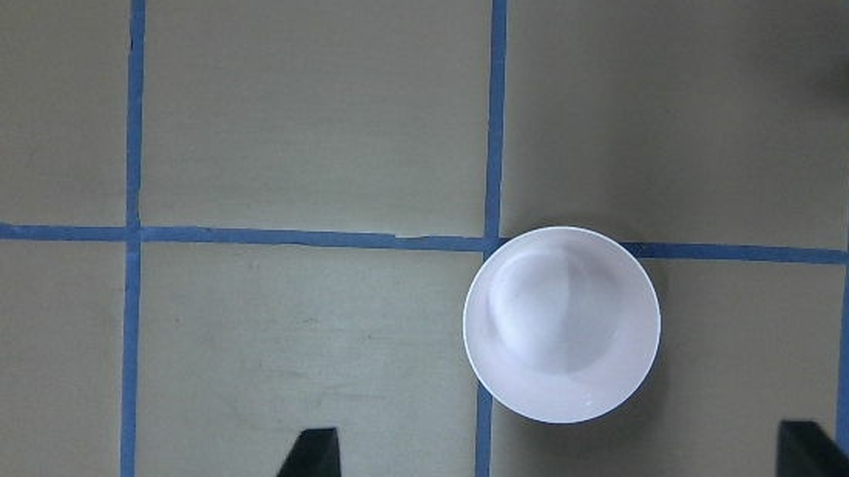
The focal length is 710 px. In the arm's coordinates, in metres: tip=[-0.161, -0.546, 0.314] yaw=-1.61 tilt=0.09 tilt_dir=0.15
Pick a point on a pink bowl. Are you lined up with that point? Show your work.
Pink bowl: at (562, 323)
Where the gripper would land: (525, 263)
Error right in the picture: about 0.025 m
Error up in the picture: about -0.041 m
Picture right, in the arm's axes = (cos(yaw), sin(yaw)) = (cos(-1.61), sin(-1.61)) = (-0.039, -0.999)
Picture up, in the arm's axes = (-sin(yaw), cos(yaw)) = (0.999, -0.039)
Move = error right * picture right + error up * picture up = 0.025 * (-0.039, -0.999) + (-0.041) * (0.999, -0.039) = (-0.042, -0.023) m
Goal = tip + move = (-0.161, -0.546) + (-0.042, -0.023) = (-0.203, -0.569) m
Length of the move = sqrt((-0.042)^2 + (-0.023)^2) = 0.048 m
Lined up (within 0.02 m)? 0.048 >= 0.02, so no
